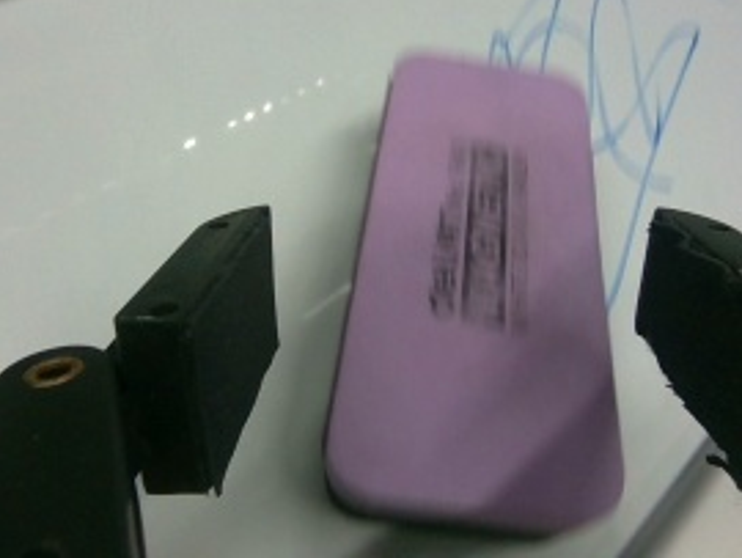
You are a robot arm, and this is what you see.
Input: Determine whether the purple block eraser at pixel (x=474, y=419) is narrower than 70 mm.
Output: Yes
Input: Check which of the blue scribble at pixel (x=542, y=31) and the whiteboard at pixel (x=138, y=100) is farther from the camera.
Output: blue scribble
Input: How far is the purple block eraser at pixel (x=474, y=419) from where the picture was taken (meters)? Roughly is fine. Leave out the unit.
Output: 0.11
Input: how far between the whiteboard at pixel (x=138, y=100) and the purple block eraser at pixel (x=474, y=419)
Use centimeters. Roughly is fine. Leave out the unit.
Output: 14
